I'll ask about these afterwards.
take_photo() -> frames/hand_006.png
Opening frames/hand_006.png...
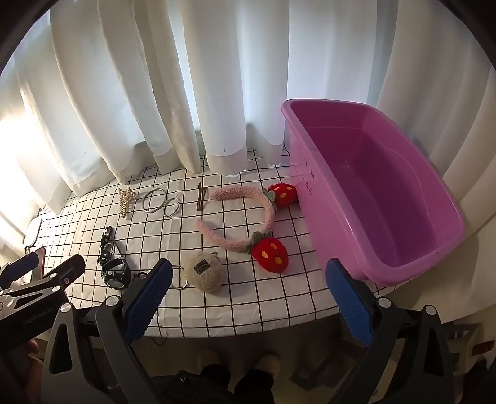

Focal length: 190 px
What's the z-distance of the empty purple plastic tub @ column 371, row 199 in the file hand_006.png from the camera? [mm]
397 millimetres
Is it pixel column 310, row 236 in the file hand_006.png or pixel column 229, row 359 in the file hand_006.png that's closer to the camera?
pixel column 310, row 236 in the file hand_006.png
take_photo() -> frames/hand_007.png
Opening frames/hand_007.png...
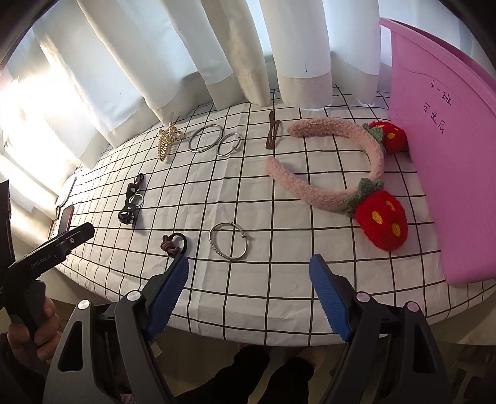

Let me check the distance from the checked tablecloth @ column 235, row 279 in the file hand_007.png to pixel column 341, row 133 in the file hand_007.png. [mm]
246 millimetres
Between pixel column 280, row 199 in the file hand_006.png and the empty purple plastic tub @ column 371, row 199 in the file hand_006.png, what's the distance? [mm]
240 millimetres
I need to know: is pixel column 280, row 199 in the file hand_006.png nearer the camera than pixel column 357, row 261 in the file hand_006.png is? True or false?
false
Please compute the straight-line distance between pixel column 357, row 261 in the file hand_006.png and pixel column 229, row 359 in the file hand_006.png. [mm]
990 millimetres
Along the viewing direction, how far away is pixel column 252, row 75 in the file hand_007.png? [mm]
269 millimetres
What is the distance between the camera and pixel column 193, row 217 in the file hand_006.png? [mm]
400 millimetres
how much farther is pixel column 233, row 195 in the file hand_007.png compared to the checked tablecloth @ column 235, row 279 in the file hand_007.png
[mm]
49 millimetres
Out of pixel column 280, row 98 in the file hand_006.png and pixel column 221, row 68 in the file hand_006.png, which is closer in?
pixel column 221, row 68 in the file hand_006.png
